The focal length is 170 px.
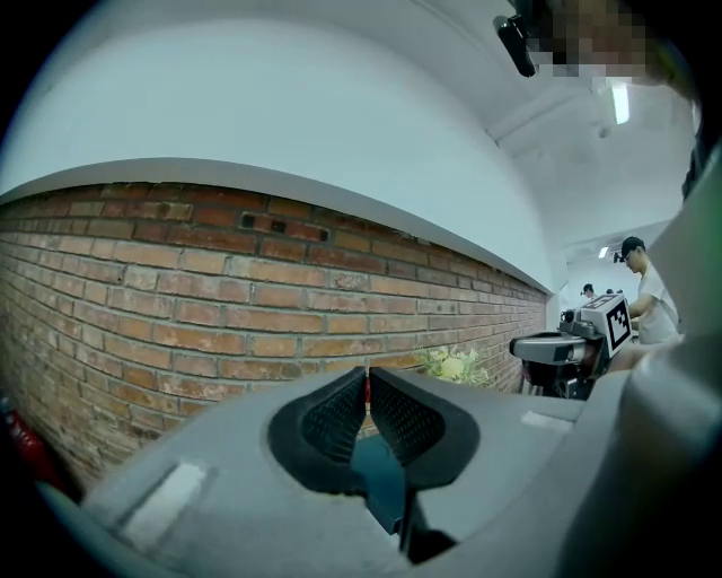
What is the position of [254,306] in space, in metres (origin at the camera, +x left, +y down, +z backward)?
(0.248, 0.048, -0.351)

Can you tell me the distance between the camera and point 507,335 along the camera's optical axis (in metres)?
0.895

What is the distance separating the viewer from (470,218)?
1.735 feet

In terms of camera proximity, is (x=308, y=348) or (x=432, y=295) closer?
(x=308, y=348)

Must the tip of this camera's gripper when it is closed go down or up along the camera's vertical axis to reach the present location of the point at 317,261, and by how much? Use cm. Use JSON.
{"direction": "up", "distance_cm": 11.6}

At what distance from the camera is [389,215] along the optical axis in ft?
1.377

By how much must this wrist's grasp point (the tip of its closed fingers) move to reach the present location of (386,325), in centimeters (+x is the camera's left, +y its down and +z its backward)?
(-6.3, 6.7, -38.7)

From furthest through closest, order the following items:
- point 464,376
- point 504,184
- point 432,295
point 504,184 → point 432,295 → point 464,376

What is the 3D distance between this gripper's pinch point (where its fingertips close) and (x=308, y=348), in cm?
33.1

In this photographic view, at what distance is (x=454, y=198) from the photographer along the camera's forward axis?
1.615 feet

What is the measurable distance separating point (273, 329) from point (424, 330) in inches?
18.51

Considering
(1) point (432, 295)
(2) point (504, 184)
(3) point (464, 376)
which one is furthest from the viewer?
(2) point (504, 184)

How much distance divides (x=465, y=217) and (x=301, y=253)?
0.537 meters

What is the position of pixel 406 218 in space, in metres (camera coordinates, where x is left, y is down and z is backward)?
(-0.117, -0.179, -0.430)

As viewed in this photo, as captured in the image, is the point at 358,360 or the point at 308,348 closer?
the point at 308,348

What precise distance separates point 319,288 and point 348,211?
211 mm

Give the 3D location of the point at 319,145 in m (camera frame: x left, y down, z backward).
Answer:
(0.094, -0.308, -0.305)

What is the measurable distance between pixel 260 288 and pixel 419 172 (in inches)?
20.78

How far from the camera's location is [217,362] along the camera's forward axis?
295 mm

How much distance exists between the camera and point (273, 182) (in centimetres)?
30.0

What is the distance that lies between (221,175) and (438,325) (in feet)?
2.515

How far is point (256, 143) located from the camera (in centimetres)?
24.7

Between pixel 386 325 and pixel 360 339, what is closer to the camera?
pixel 360 339

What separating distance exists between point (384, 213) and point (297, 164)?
9.25 inches

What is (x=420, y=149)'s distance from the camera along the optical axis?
44.8cm

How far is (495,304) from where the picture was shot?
0.837 m

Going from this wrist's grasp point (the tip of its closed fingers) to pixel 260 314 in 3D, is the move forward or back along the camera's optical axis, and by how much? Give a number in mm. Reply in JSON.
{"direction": "forward", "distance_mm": 244}
